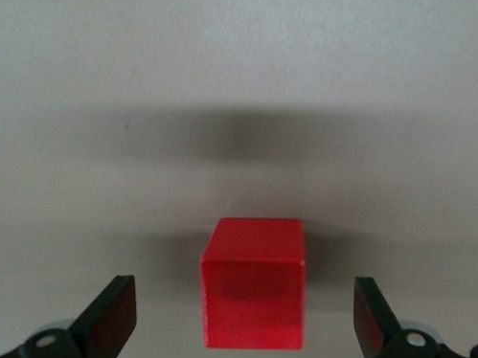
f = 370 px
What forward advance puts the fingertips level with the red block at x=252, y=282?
0.7 cm
